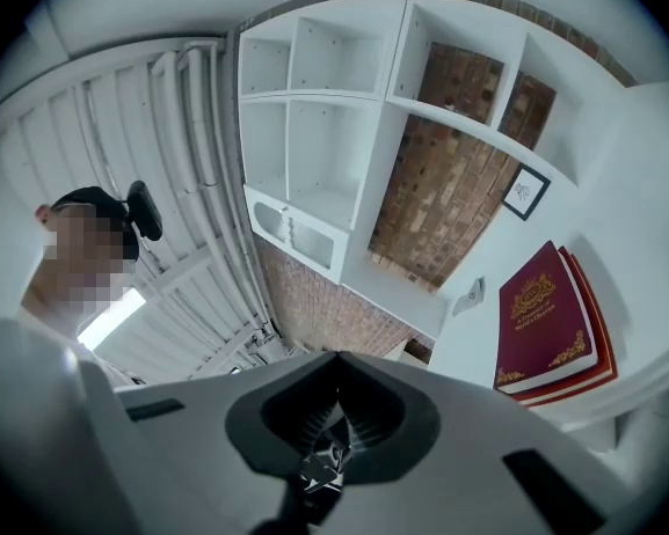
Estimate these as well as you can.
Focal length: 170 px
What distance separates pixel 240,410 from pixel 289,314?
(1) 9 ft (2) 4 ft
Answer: 1
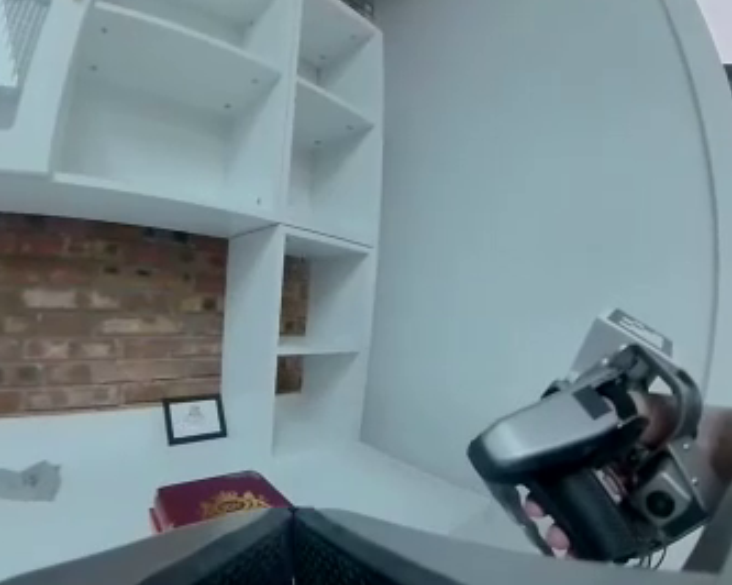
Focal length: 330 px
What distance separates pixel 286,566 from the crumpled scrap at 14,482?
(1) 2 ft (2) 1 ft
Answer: 1
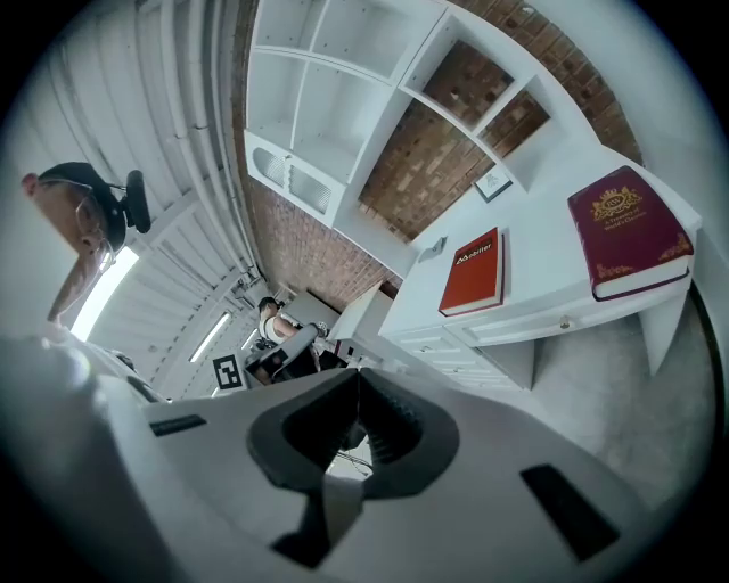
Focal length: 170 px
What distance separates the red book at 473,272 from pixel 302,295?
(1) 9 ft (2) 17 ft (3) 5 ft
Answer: 1
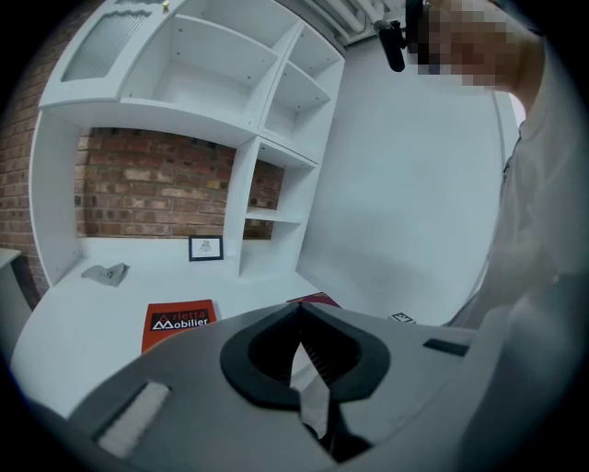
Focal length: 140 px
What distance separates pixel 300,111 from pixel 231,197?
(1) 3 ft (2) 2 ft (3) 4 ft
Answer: 2
